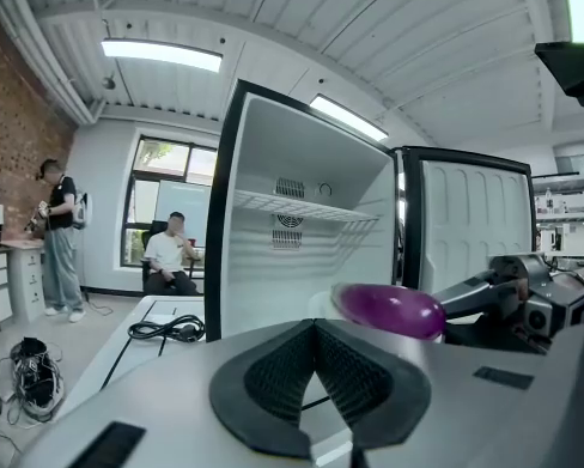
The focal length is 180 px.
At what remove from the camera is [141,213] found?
2.611m

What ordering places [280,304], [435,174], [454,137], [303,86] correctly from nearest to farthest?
[435,174], [280,304], [303,86], [454,137]

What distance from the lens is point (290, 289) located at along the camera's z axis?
0.515 metres

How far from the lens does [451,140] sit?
2.234 meters

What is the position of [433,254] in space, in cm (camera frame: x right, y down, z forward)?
(32.8, 4.9, 34.7)

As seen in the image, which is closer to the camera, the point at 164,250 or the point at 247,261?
the point at 247,261

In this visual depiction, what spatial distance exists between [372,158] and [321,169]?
145mm

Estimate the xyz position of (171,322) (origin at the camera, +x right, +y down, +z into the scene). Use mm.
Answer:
(-275, 199, 351)

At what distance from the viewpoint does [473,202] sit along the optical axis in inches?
12.61

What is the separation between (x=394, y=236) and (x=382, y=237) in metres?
0.033

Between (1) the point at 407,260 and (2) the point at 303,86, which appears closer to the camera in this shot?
(1) the point at 407,260

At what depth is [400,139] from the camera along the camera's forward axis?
2.498 metres

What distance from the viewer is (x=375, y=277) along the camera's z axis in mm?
440

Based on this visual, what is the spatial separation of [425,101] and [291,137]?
8.680 feet

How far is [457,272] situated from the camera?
0.325 metres

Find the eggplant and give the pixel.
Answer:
(390, 311)

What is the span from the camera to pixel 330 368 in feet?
0.284

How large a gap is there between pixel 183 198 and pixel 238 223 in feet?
9.349
